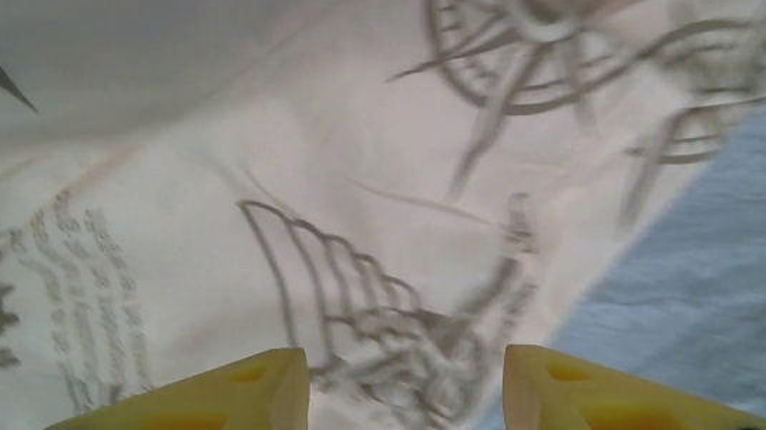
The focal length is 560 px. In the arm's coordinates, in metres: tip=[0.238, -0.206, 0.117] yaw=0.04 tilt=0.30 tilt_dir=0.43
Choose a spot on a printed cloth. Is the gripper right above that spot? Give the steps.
Printed cloth: pixel (362, 195)
Going straight down, the gripper lands at: (323, 185)
Offset right in the picture: about 0.012 m
Offset up in the picture: about -0.004 m
Picture right, in the arm's axes = (cos(yaw), sin(yaw)) = (cos(0.04), sin(0.04)) = (0.999, 0.040)
Picture up, in the arm's axes = (-sin(yaw), cos(yaw)) = (-0.040, 0.999)
Move = offset right * picture right + offset up * picture up = 0.012 * (0.999, 0.040) + (-0.004) * (-0.040, 0.999) = (0.012, -0.004) m
Goal = tip + move = (0.238, -0.206) + (0.012, -0.004) = (0.250, -0.210) m
Length of the move = sqrt(0.012^2 + (-0.004)^2) = 0.013 m
Lined up (within 0.02 m)? 0.013 < 0.02, so yes
